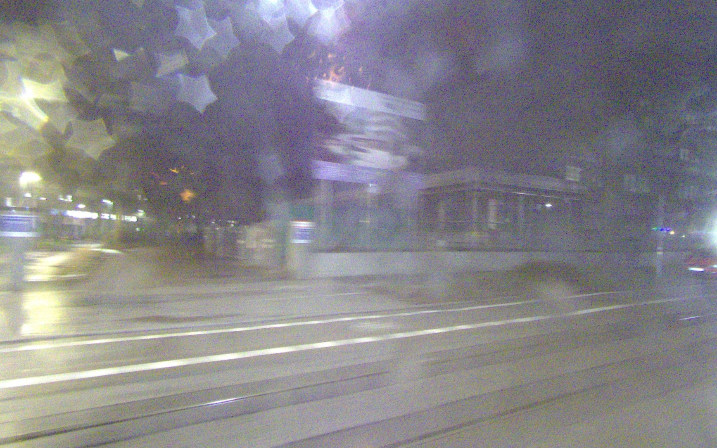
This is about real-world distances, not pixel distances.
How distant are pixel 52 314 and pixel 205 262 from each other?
1092cm

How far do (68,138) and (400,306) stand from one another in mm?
17371

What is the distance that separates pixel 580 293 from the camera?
11.3 metres

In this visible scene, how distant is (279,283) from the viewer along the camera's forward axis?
11.8 metres

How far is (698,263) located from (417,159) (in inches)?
576

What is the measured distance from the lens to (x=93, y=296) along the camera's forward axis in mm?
9051

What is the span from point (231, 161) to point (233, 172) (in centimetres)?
106

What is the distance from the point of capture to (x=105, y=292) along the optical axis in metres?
9.37

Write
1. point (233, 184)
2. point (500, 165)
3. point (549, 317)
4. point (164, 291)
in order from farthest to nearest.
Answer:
1. point (233, 184)
2. point (500, 165)
3. point (164, 291)
4. point (549, 317)

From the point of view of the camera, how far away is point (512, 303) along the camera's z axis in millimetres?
9670

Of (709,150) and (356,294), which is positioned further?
(709,150)

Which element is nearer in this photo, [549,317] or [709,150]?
[549,317]

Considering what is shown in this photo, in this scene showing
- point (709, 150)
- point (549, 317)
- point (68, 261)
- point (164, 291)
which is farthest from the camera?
point (709, 150)

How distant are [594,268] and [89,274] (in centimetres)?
1715

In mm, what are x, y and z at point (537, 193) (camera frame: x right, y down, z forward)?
(12568, -2058, 28764)

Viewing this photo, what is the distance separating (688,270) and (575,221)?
11644 mm

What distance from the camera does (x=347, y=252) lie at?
575 inches

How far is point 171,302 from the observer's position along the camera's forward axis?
8.88m

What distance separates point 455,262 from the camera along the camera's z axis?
17375mm

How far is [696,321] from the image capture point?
7534 mm

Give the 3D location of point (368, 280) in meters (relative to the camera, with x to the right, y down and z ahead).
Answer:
(0.32, 1.71, 12.80)

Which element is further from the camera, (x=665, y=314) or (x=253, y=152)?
(x=253, y=152)

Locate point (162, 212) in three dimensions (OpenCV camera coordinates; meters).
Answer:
(-28.27, -1.63, 58.10)
